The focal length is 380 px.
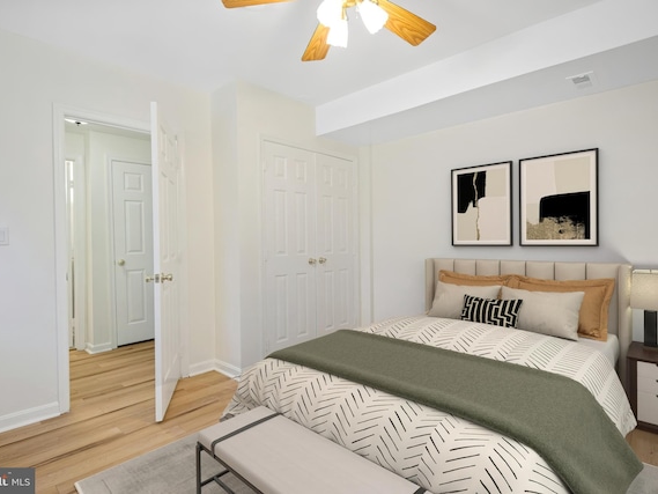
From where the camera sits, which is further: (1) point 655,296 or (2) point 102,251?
(2) point 102,251

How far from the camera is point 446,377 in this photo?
1693 mm

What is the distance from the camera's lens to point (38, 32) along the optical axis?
2401 mm

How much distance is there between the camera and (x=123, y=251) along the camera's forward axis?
4135 mm

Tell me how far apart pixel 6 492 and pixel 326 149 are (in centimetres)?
339

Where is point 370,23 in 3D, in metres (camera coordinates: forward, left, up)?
(1.74, -0.19, 1.03)

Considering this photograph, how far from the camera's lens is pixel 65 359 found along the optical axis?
8.44 feet

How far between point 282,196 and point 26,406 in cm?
241

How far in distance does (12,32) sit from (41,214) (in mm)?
1163

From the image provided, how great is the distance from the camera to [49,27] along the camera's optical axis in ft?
7.68

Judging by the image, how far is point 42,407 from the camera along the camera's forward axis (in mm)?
2465

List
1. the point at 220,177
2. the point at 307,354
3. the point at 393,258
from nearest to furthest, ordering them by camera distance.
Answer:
the point at 307,354 → the point at 220,177 → the point at 393,258

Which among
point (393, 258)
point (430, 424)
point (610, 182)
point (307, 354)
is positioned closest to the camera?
point (430, 424)

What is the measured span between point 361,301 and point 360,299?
3 centimetres

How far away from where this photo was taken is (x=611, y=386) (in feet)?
6.33

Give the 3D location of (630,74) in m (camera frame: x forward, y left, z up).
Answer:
(2.44, -1.94, 1.11)

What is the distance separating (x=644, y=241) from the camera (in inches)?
103

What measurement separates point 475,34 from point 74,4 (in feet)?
7.96

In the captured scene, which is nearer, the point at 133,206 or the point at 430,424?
the point at 430,424

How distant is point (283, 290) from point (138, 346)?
6.43 feet

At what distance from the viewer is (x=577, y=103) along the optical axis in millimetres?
2840

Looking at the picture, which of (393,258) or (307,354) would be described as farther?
(393,258)

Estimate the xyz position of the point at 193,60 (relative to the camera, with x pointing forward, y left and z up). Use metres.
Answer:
(2.79, 1.01, 1.39)
